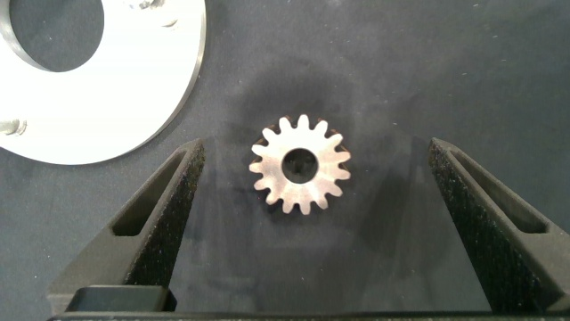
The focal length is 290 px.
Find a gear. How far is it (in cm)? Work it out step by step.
Pixel: (299, 138)
Opposite edges: (298, 203), (302, 115)
Size in pixels = √((302 − 298)² + (203 − 115)²) = 88 px
Actual size ≈ 3.7 cm
Depth = focal length × actual size ÷ size in pixels = 290 × 3.7 ÷ 88 = 12.2 cm
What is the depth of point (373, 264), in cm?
15.3
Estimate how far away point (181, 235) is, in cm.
10.0
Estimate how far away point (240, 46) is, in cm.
13.8
